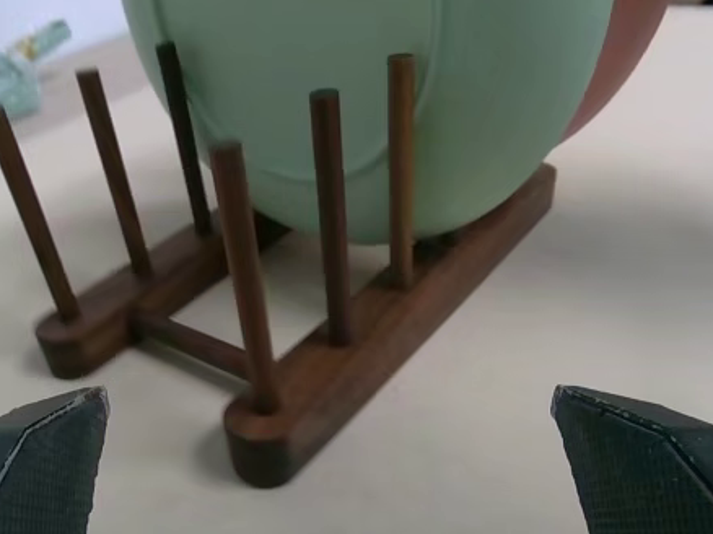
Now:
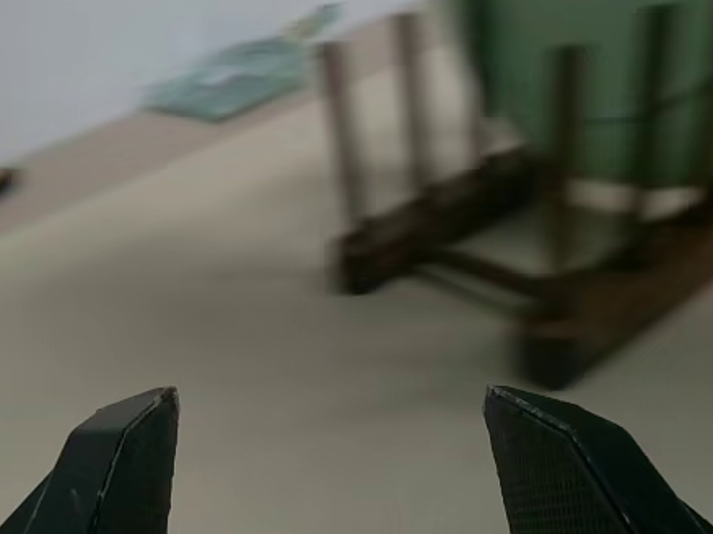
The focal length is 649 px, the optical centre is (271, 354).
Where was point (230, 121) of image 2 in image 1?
out of view
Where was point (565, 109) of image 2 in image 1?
[236, 205]
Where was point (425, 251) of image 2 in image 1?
[143, 325]
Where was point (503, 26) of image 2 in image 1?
[200, 83]
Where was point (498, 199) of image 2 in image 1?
[222, 256]
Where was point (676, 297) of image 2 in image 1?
[383, 367]
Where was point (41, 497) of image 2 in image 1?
on the gripper
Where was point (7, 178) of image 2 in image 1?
out of view
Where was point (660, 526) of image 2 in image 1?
on the gripper
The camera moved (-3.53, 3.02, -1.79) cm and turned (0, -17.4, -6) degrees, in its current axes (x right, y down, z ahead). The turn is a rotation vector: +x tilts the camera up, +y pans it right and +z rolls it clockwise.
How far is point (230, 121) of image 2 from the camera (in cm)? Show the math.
In image 1: out of view, so can't triangulate
Estimated depth ~ 54.0 cm
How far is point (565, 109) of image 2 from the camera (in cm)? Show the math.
In image 1: (236, 205)
Lens distortion: small
With the camera's turn undone = (236, 205) rotated by (0, 17.4, 6) degrees = (453, 208)
Parallax in x = 453 - 565 = -112 px
Pixels from centre = 453 - 271 = 182 px
Depth = (focal length * move right - pixels from centre * move ahead) / parallax = (649 * (-3.53) - 182 * (-1.79)) / (-112) = (-2290.97 - (-325.78)) / (-112) = -1965.19 / (-112) = 17.5 cm
